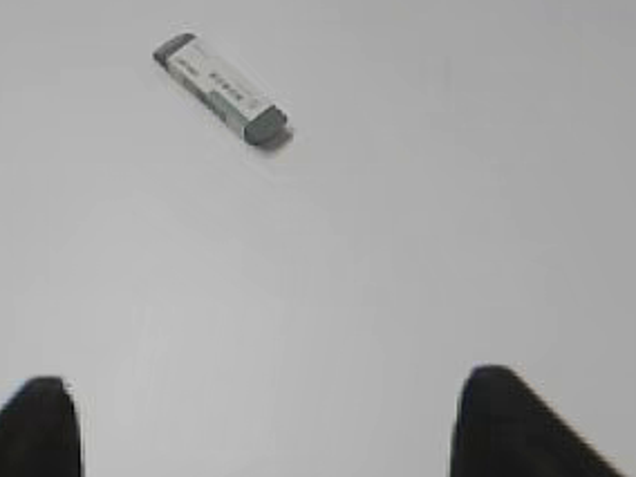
(1) The point at (281,66) vs the point at (543,417): is the first one farther from the camera?
[A] No
[B] Yes
Solution: B
(2) The point at (401,428) vs the point at (599,68): is the first one farther from the camera?
[A] Yes
[B] No
Solution: B
(3) What's the camera depth reading for the point at (272,321)?
[A] 37.0 cm
[B] 76.6 cm
Solution: A
(4) What's the depth to the point at (200,139)?
[A] 26.9 cm
[B] 40.7 cm
[C] 92.8 cm
[D] 61.4 cm
Solution: B
(5) What's the z-distance of the point at (426,316) from the camera?
[A] 51.9 cm
[B] 37.0 cm
[C] 72.8 cm
[D] 26.4 cm
Solution: B
(6) Distance of the point at (200,139) relative to the point at (281,66)?
[A] 4.5 cm
[B] 8.0 cm
[C] 14.1 cm
Solution: A
(7) Can you estimate how far the point at (401,428) is from the point at (426,316)?
[A] 7.9 cm
[B] 4.0 cm
[C] 15.4 cm
Solution: B
